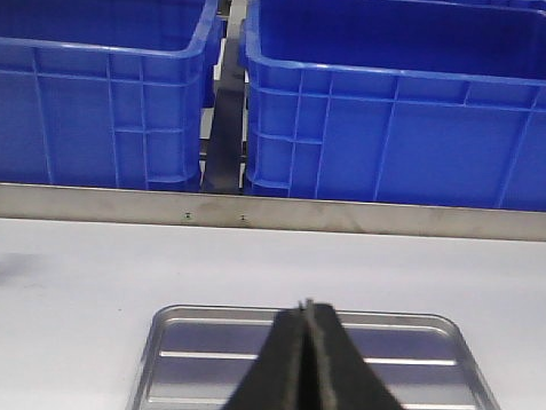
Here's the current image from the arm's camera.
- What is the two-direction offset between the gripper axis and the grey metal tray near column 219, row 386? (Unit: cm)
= left 5.5, down 18.0
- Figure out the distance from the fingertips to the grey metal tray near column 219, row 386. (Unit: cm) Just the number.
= 28.2
